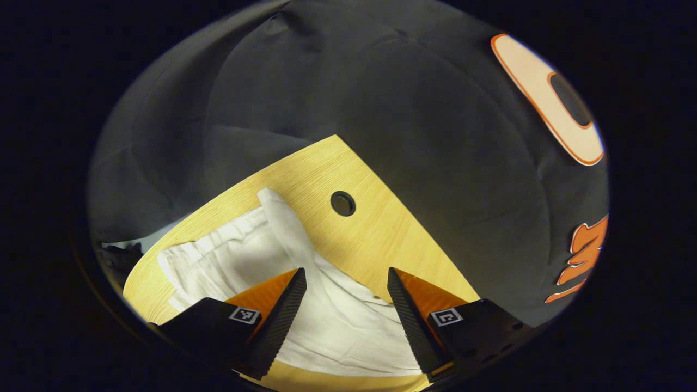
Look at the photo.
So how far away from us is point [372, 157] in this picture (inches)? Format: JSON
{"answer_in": 16.7}
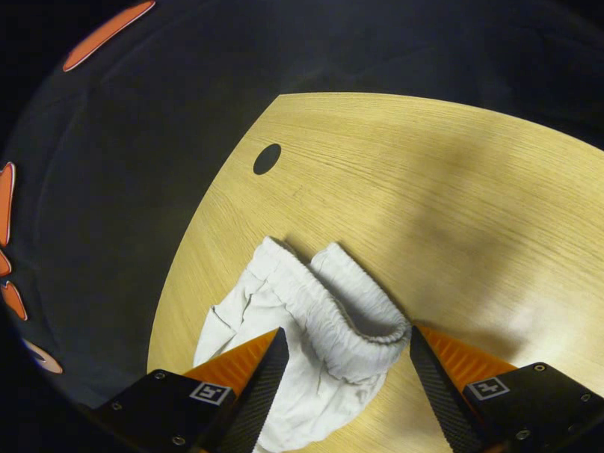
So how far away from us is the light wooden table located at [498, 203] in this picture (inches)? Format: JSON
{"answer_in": 5.3}
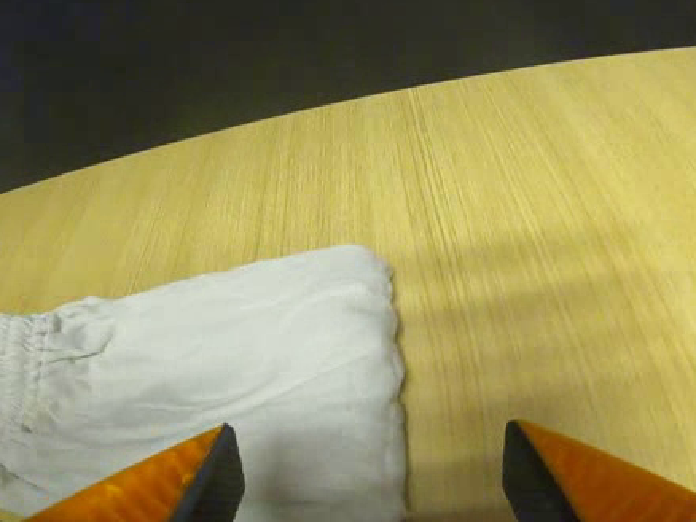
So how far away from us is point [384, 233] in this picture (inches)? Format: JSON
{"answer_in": 15.1}
